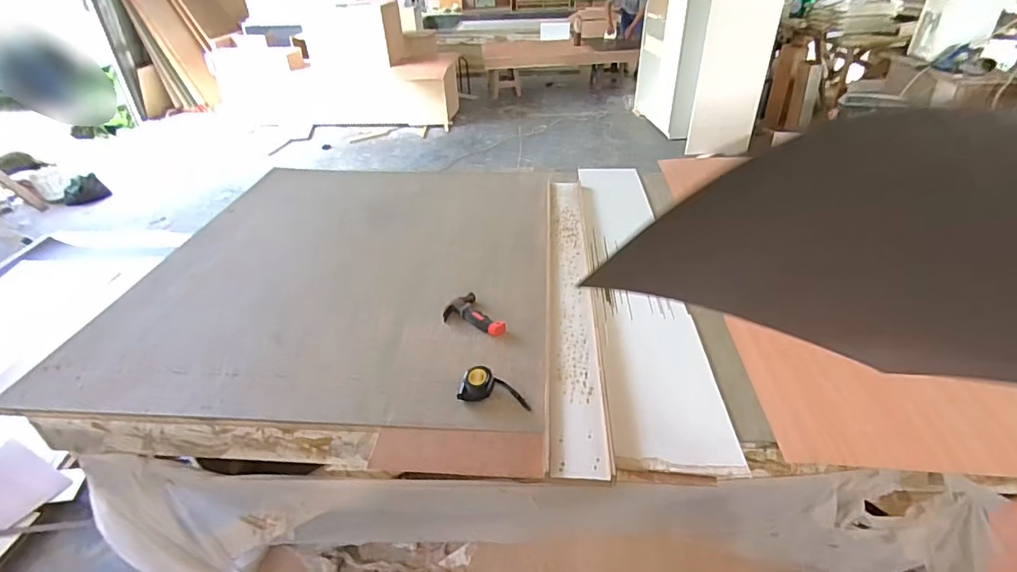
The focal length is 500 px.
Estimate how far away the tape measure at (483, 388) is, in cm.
96.2
